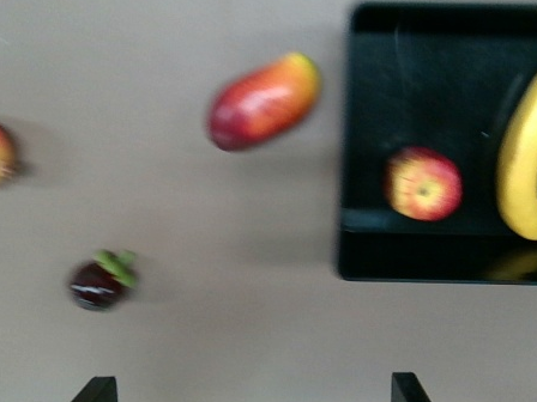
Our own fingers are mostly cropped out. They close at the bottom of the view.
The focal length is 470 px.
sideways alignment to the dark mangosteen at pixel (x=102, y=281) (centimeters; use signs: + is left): 18.9
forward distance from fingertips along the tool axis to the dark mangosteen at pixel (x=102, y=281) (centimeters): 33.2
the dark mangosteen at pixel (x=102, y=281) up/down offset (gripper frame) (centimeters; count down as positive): 4.5
